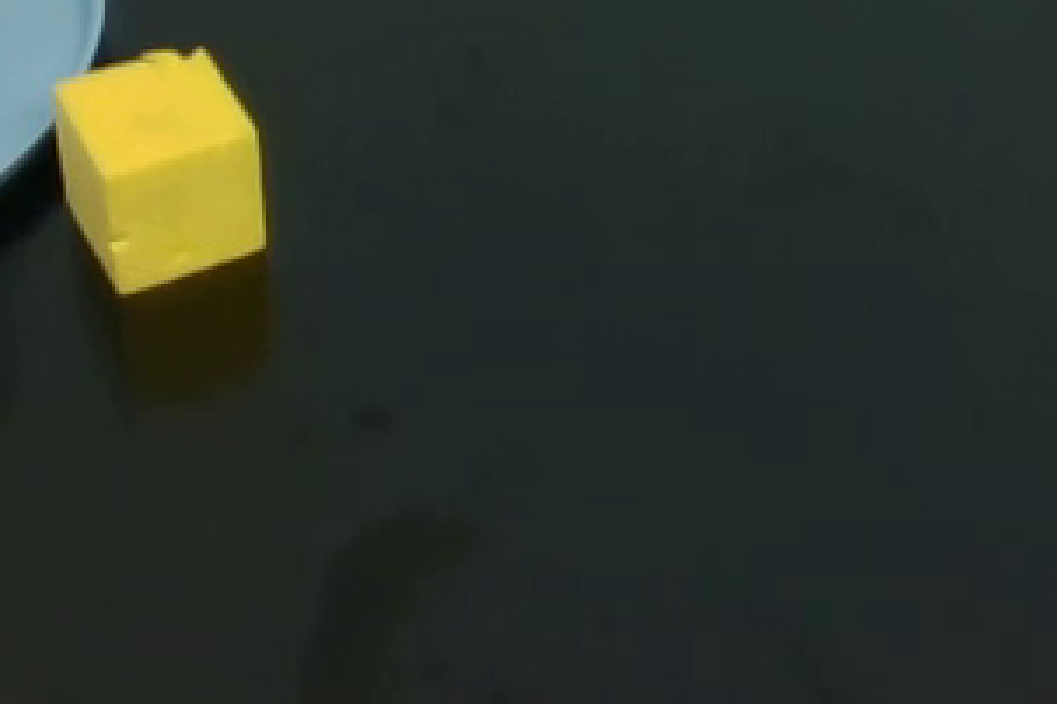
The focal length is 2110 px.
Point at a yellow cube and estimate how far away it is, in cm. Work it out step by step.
Position in the image: (159, 162)
Opposite edges: (127, 61), (198, 274)
Size in the image = √((198 - 127)² + (274 - 61)²) = 225 px
True size ≈ 4.8 cm
Depth = focal length · true size / size in the image = 2110 · 4.8 / 225 = 45.0 cm
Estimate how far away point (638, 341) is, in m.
0.446
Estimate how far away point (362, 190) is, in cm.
47.4
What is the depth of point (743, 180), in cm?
48.5
